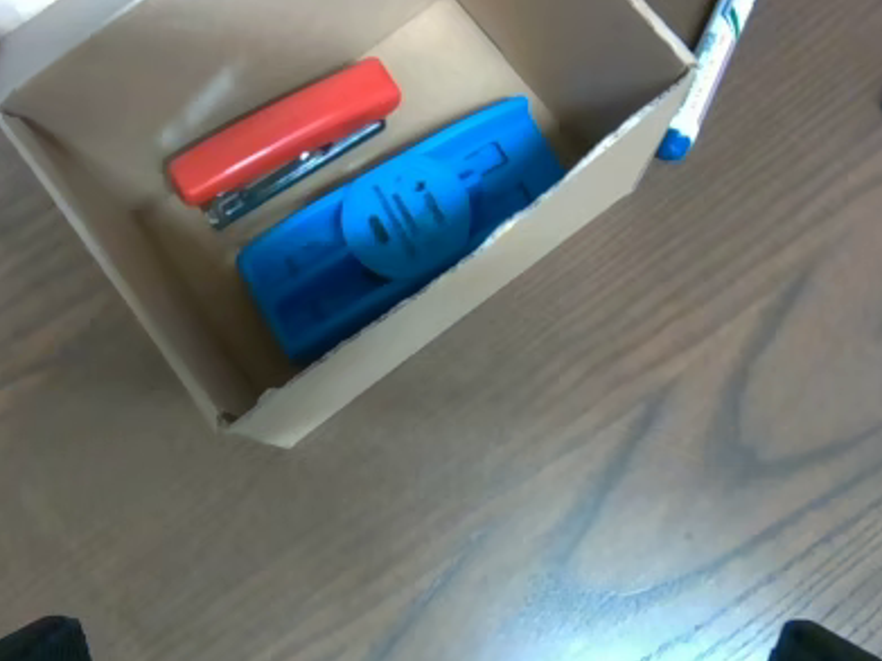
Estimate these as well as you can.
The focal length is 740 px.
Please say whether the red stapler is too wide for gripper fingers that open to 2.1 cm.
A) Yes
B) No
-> A) Yes
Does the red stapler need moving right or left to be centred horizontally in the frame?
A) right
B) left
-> A) right
